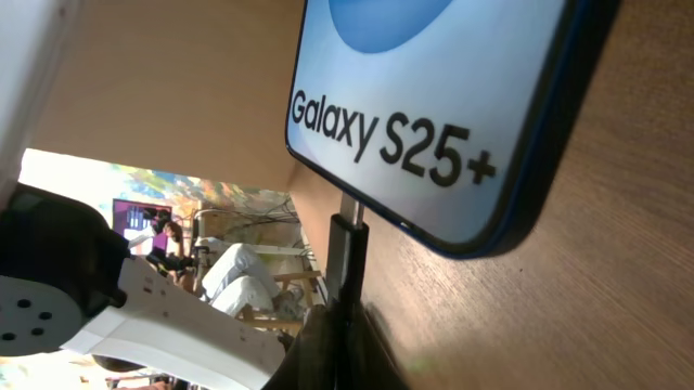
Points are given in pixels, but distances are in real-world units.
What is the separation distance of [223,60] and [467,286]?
61.4 centimetres

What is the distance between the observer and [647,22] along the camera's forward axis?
254mm

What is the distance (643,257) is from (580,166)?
0.260ft

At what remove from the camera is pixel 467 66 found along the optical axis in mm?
50

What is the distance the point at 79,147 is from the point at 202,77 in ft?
0.922

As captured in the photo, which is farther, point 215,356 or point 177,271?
point 177,271

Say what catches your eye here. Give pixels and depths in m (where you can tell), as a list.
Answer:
- charger plug (347, 241)
- phone (434, 98): 0.055 m

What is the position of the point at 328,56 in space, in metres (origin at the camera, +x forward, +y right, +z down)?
(0.083, -0.004, -0.032)

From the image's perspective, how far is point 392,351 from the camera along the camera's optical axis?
44.9 centimetres

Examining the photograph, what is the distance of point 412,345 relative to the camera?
0.418 metres

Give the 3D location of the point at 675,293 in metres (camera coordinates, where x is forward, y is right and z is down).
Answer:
(0.218, 0.207, 0.062)

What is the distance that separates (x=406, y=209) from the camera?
59mm

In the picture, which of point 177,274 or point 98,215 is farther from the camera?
point 177,274

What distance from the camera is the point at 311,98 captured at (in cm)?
8.9

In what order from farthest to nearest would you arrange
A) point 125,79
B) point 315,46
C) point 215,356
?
point 125,79, point 215,356, point 315,46

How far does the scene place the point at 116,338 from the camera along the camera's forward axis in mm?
254

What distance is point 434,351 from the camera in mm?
386

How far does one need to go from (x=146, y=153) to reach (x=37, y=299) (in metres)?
0.611
